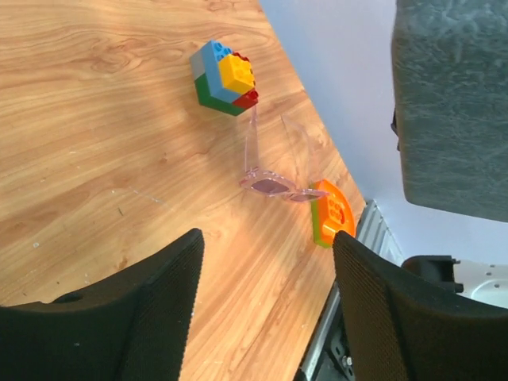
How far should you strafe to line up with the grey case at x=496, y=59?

5.9 cm right.

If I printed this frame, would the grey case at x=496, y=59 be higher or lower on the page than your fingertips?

Higher.

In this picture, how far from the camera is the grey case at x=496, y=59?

8.7 cm.

